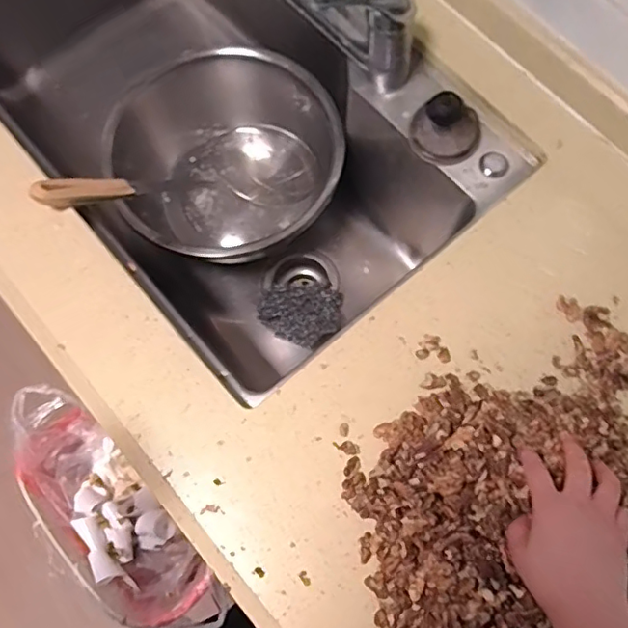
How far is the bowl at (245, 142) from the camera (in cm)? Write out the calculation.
Endpoints: (103, 151), (345, 151)
Actual size ≈ 34.3 cm
Apparent size = 345 − 103 = 242 px
Focal length ≈ 560 px
Depth = focal length × actual size ÷ apparent size = 560 × 34.3 ÷ 242 = 79.4 cm
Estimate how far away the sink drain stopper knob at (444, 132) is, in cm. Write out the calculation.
Endpoints: (445, 90), (445, 165)
Actual size ≈ 8.3 cm
Apparent size = 165 − 90 = 75 px
Depth = focal length × actual size ÷ apparent size = 560 × 8.3 ÷ 75 = 62.0 cm
